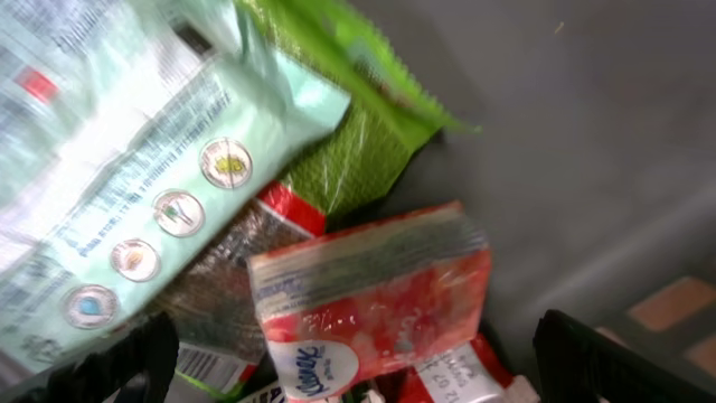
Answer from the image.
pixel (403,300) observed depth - 10.4 cm
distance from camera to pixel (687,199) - 14.5 cm
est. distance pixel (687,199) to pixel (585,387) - 11.4 cm
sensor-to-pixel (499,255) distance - 14.8 cm
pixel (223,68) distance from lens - 8.9 cm
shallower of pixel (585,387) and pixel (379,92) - Pixel (585,387)
